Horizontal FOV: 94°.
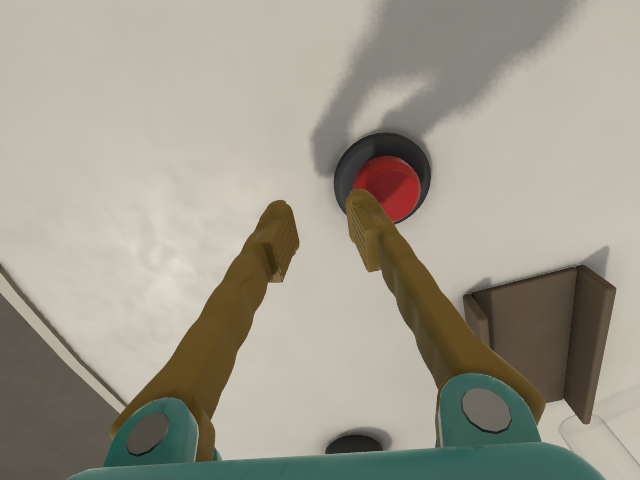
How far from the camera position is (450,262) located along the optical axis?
25.9cm

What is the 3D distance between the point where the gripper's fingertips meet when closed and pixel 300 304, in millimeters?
128

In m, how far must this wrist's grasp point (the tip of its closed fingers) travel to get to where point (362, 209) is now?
0.032

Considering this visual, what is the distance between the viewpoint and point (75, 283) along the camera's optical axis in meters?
0.264

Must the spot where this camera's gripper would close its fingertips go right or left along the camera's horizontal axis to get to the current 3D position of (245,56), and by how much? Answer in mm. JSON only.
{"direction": "left", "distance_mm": 47}

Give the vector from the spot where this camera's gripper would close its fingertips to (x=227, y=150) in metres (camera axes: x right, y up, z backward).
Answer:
(-0.066, 0.052, -0.033)

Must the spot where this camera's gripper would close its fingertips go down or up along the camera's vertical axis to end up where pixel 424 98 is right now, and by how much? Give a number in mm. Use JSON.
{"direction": "up", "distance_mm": 81}

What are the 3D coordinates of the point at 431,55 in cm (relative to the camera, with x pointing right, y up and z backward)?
(6.9, 11.4, -18.3)

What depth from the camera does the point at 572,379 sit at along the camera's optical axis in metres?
0.320

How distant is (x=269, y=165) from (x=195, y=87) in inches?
2.60

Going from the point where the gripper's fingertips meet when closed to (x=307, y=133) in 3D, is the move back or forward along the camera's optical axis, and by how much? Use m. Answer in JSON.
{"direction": "forward", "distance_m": 0.028}

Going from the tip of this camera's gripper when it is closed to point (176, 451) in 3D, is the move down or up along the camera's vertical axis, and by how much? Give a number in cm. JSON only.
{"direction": "down", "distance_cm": 5.8}

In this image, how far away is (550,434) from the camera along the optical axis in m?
0.398

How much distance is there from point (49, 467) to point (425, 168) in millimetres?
2879

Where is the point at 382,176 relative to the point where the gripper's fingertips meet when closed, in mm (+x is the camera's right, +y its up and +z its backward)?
(38, 29, -11)

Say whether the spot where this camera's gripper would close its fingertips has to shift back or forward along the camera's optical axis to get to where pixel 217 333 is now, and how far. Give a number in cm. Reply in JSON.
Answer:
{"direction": "back", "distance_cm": 7.6}

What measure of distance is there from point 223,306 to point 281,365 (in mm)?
240

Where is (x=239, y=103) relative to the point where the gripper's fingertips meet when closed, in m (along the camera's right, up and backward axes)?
(-0.054, 0.078, -0.019)

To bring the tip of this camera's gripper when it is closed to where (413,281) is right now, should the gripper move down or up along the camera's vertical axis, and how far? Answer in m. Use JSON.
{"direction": "down", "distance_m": 0.026}

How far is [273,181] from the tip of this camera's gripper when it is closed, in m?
0.066
